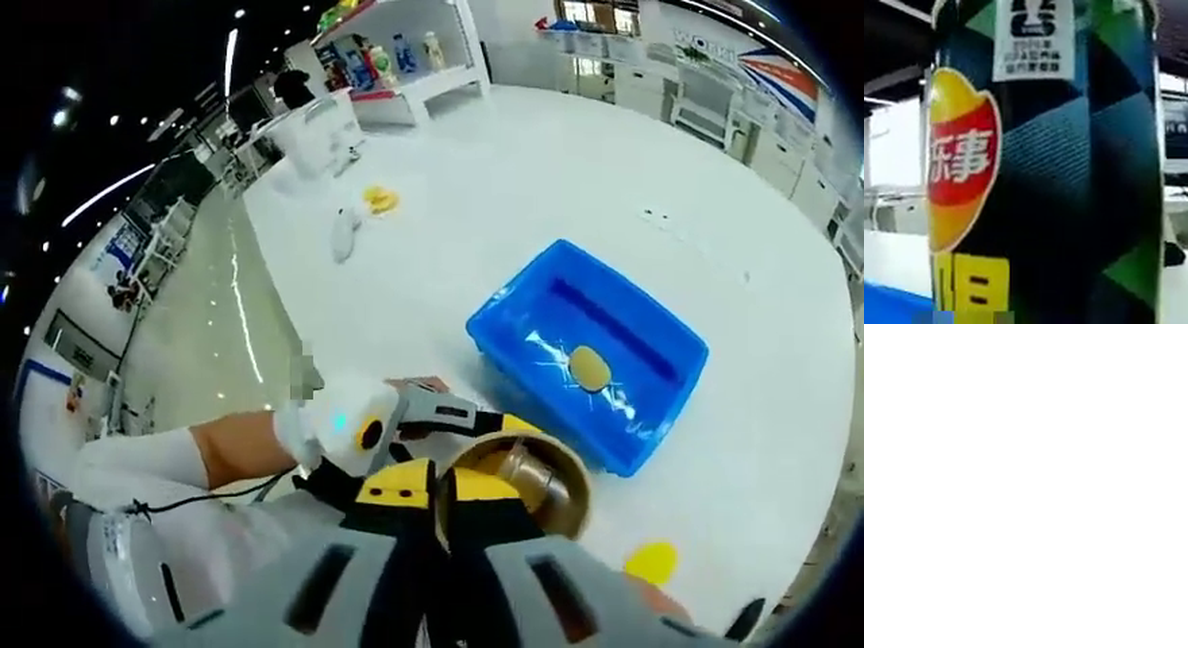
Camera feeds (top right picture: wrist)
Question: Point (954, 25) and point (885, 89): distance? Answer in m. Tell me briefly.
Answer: The direct distance between point (954, 25) and point (885, 89) works out to 6.163 m.

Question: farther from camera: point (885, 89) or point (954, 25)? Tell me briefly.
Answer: Ranking point (885, 89) and point (954, 25) by depth, the farther comes out as point (885, 89).

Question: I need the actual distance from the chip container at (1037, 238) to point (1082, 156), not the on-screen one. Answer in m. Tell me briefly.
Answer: The real-world distance between the chip container at (1037, 238) and point (1082, 156) is approximately 0.018 m.

